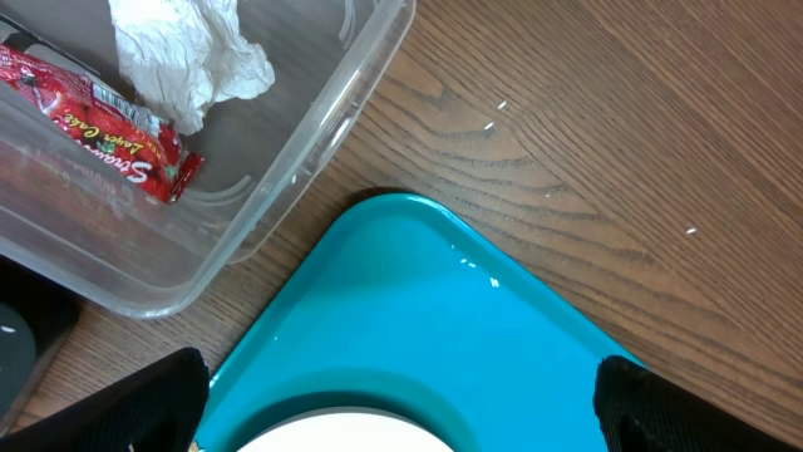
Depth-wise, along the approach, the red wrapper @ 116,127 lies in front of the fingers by 121 mm.
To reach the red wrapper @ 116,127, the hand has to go left.
